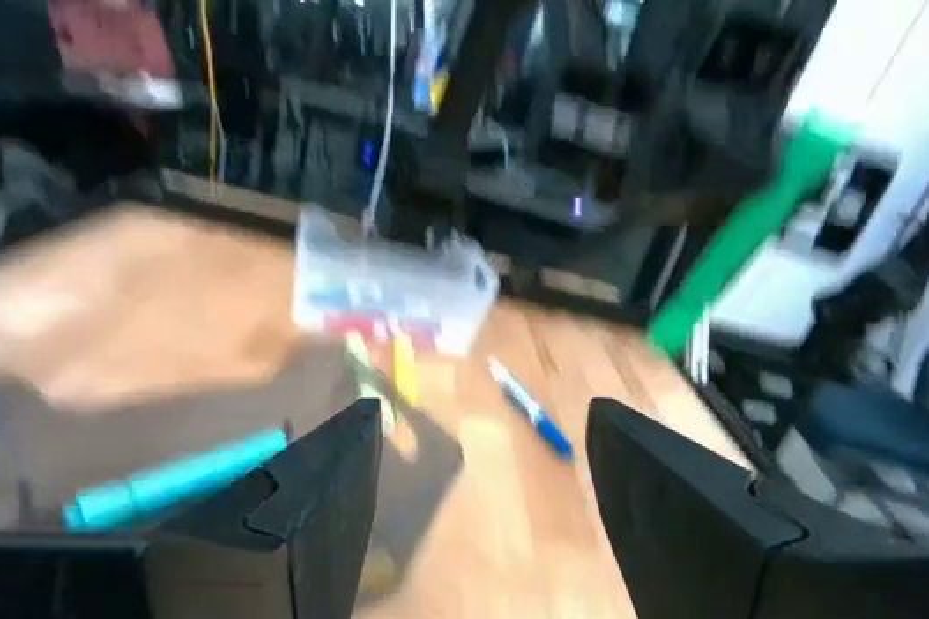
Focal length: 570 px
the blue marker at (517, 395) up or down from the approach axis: Down
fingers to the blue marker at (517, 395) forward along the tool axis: 14.1 inches
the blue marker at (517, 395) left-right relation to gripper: Right
